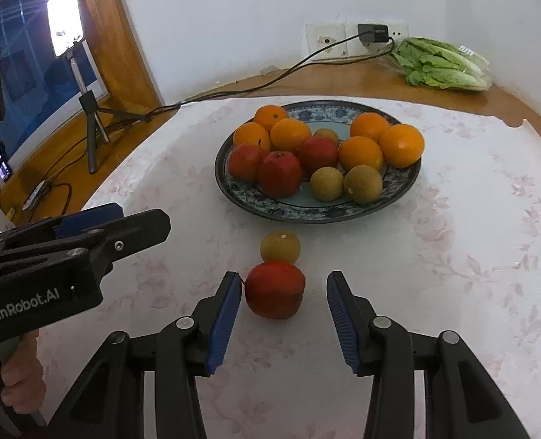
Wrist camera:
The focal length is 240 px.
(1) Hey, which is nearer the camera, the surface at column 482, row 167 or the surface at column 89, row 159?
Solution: Going with the surface at column 482, row 167.
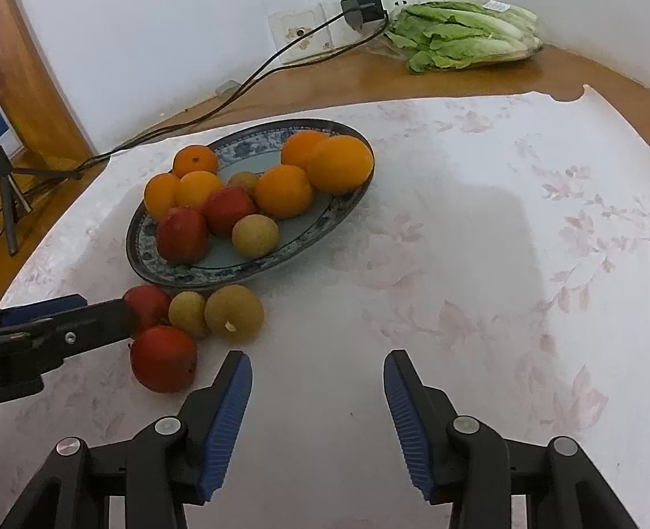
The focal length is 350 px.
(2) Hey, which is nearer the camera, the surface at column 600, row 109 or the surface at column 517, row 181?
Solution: Going with the surface at column 517, row 181.
